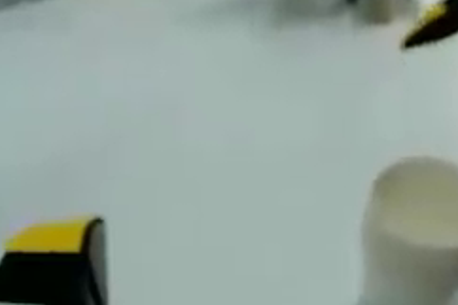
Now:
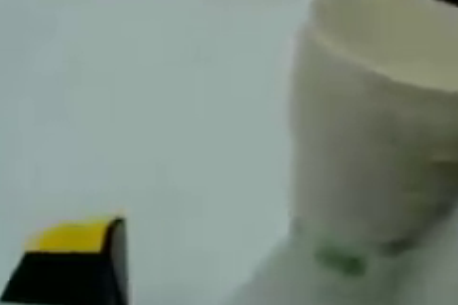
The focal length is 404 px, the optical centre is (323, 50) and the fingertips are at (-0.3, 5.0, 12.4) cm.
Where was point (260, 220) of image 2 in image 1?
[323, 300]
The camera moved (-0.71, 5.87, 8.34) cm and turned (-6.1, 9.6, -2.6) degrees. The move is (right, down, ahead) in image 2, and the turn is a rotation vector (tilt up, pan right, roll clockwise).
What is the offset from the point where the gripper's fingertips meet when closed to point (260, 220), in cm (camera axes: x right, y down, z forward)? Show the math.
Match in image 1: (323, 300)
Lens distortion: too large to triangulate
Depth ≈ 18.3 cm
Right of the camera ≈ -3.1 cm
Down from the camera ≈ 8.3 cm
Offset = (right, down, depth) − fingertips = (-3.1, 8.3, 18.3) − (-0.3, 5.0, 12.4) = (-2.8, 3.3, 5.9) cm
Would the fingertips close on that exact spot? no
